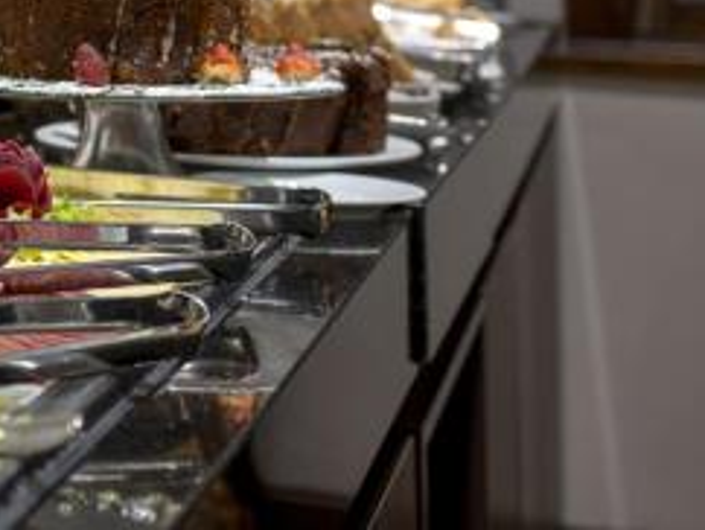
Camera distance of the white serving platter at [260, 161] (meters)? Return JSON.
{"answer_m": 2.33}
Camera distance of the spot at [353, 144] (meters)? Return JSON.
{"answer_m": 2.41}
Camera distance of the glass cake stand at [112, 109] (meters)? Return JSON.
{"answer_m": 2.23}
Camera distance of the spot at [219, 135] (meters)? Return JSON.
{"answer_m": 2.37}
Camera distance of the spot at [141, 56] (meters)? Return JSON.
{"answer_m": 2.22}
Camera distance of the spot at [10, 7] (meters)? Return JSON.
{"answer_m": 2.25}
Length of the straight line joining the white serving platter at [260, 161] and the glass cake stand at [112, 109] (meters)? Return JSON.
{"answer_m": 0.15}
Compute the norm of the vector from the spot at [353, 144] to the spot at [141, 56]. I need it in meters. Return JSON.
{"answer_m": 0.25}
